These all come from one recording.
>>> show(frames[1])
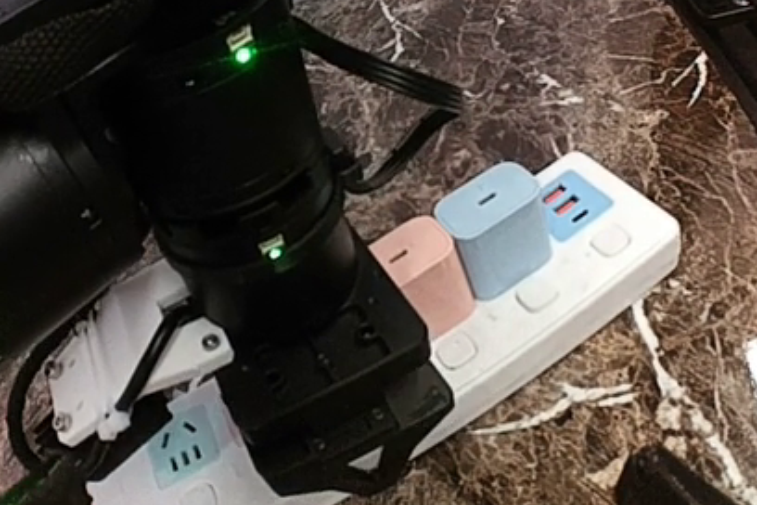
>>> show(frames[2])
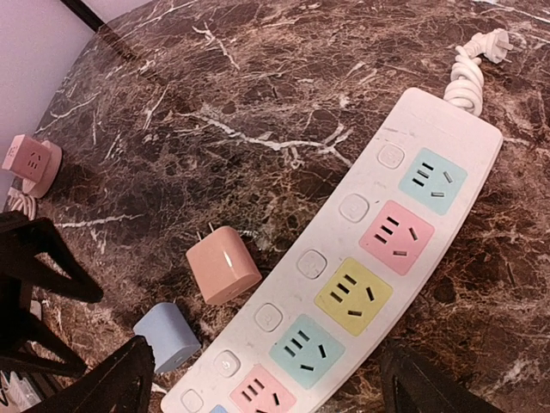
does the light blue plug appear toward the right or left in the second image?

left

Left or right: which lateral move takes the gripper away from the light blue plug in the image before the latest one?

left

